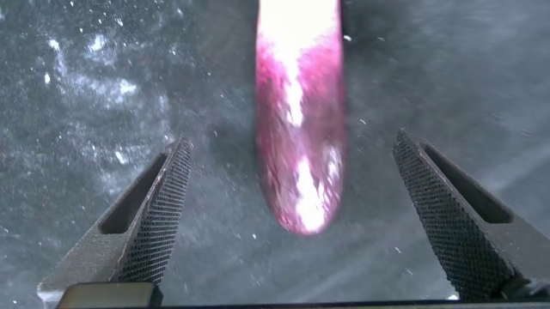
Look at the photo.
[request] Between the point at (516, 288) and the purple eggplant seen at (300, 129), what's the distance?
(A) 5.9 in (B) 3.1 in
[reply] B
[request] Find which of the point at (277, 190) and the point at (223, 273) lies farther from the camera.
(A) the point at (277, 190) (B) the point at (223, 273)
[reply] B
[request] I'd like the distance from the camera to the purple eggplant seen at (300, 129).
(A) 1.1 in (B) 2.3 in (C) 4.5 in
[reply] C
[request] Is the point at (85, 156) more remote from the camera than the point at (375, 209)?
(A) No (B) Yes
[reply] A
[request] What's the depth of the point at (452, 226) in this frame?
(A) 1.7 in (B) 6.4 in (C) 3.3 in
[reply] C
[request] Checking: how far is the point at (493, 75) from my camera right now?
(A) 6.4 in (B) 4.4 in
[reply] A
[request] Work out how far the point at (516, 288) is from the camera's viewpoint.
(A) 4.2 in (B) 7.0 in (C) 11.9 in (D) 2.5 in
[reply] D
